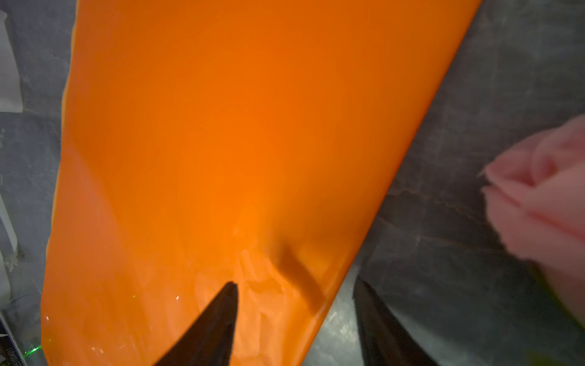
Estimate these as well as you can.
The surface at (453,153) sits 81 millimeters from the camera.
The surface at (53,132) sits 211 millimeters from the camera.
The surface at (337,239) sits 99 millimeters from the camera.
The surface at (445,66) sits 78 millimeters from the camera.
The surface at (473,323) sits 83 millimeters from the camera.
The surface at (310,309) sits 108 millimeters from the camera.
